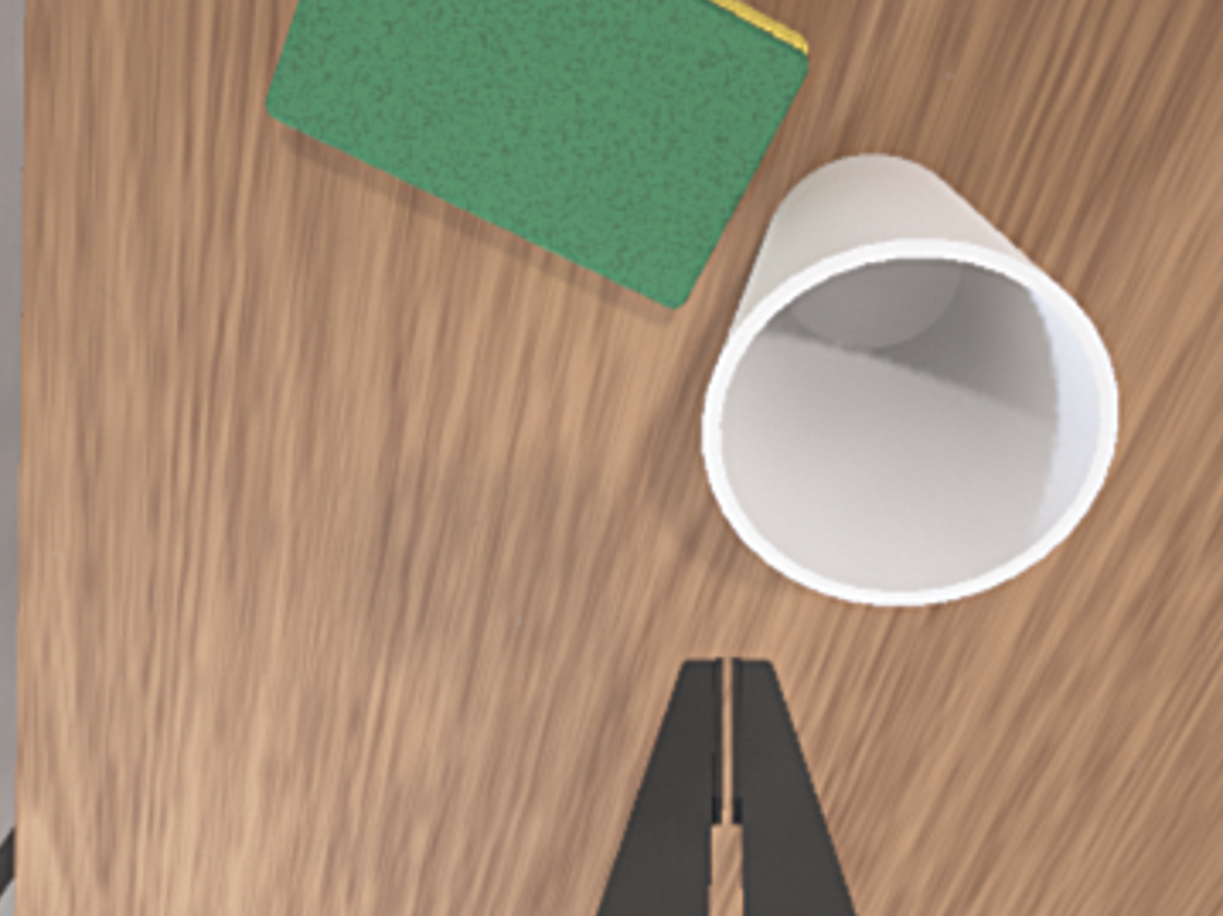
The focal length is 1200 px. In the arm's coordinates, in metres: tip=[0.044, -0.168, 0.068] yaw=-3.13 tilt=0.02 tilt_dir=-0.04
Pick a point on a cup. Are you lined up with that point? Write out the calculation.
Cup: pixel (904, 393)
Going straight down, the gripper lands at: (740, 350)
Offset right in the picture ≈ 0.039 m
Offset up in the picture ≈ -0.035 m
Picture right, in the arm's axes = (cos(yaw), sin(yaw)) = (cos(-3.13), sin(-3.13)) = (-1.000, -0.012)
Picture up, in the arm's axes = (-sin(yaw), cos(yaw)) = (0.012, -1.000)
Move = offset right · picture right + offset up · picture up = 0.039 · (-1.000, -0.012) + (-0.035) · (0.012, -1.000) = (-0.039, 0.035) m
New position = tip + move = (0.044, -0.168) + (-0.039, 0.035) = (0.005, -0.133) m
Distance to move = √((-0.039)² + 0.035²) = 0.052 m
Lined up (within 0.02 m)? 0.052 ≥ 0.02, so no
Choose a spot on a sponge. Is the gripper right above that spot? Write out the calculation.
Sponge: pixel (529, 62)
Going straight down, the gripper lands at: (740, 350)
Offset right in the picture ≈ -0.047 m
Offset up in the picture ≈ 0.041 m
Picture right, in the arm's axes = (cos(yaw), sin(yaw)) = (cos(-3.13), sin(-3.13)) = (-1.000, -0.012)
Picture up, in the arm's axes = (-sin(yaw), cos(yaw)) = (0.012, -1.000)
Move = offset right · picture right + offset up · picture up = -0.047 · (-1.000, -0.012) + 0.041 · (0.012, -1.000) = (0.047, -0.040) m
New position = tip + move = (0.044, -0.168) + (0.047, -0.040) = (0.091, -0.208) m
Distance to move = √(0.047² + (-0.040)²) = 0.062 m
Lined up (within 0.02 m)? 0.062 ≥ 0.02, so no
